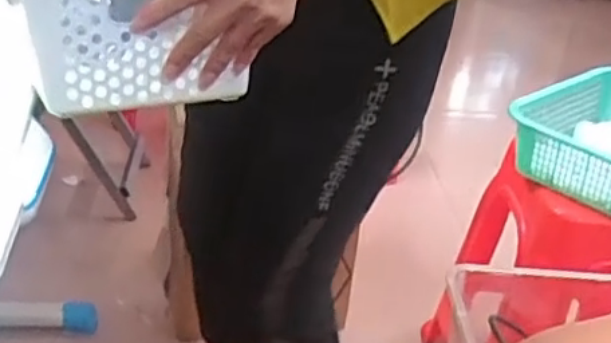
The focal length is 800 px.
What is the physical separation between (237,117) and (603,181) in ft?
1.947

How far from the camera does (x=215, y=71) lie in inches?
26.76

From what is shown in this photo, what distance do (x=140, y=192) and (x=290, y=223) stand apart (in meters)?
1.290

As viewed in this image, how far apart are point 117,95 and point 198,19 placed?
92mm

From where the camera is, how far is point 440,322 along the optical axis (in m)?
1.580

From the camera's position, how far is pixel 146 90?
660 mm

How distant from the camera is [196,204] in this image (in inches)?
34.32

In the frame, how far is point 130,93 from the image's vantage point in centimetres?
65.6

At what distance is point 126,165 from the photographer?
2219mm

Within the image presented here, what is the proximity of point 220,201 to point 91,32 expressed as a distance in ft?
0.959

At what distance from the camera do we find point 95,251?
5.796ft

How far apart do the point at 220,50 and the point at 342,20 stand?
0.420 ft

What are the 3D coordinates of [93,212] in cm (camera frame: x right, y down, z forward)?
(-49.3, 9.5, 184.9)

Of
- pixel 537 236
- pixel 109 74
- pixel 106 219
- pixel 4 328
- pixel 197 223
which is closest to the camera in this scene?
pixel 109 74

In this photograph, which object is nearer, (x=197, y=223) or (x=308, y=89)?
(x=308, y=89)

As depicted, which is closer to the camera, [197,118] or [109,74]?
[109,74]

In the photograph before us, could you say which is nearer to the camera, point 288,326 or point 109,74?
point 109,74

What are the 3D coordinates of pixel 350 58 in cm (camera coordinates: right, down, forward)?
(4.2, -10.8, 76.7)

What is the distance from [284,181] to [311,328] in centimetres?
22.1

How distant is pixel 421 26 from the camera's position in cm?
81.6

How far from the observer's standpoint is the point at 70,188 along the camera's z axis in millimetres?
1828

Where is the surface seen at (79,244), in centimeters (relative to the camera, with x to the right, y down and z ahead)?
(-50.0, 16.1, 176.2)

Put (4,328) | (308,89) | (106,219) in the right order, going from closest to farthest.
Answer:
(308,89) < (4,328) < (106,219)
